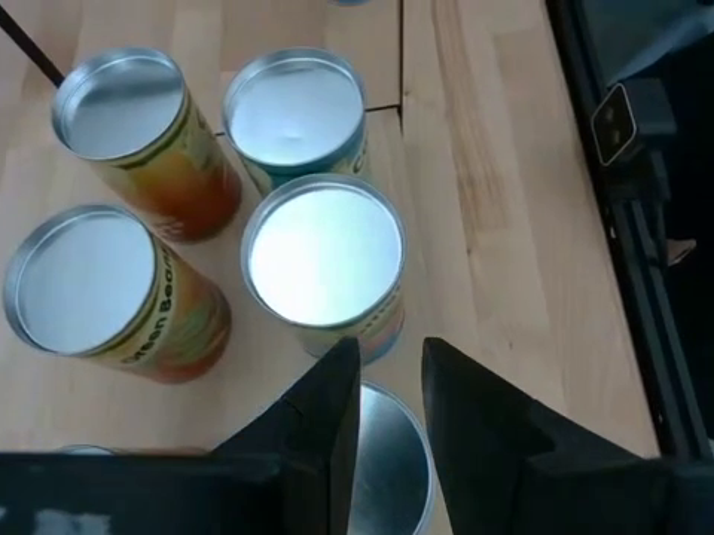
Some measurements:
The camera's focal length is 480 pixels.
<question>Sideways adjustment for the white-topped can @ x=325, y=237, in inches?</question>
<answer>Relative to the jaws, the side-to-side position of the white-topped can @ x=325, y=237 is 0.7 in left.</answer>
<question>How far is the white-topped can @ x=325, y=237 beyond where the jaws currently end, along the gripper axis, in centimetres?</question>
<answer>Moving straight along its axis, the tool tip reaches the level of the white-topped can @ x=325, y=237 after 9.9 cm.</answer>
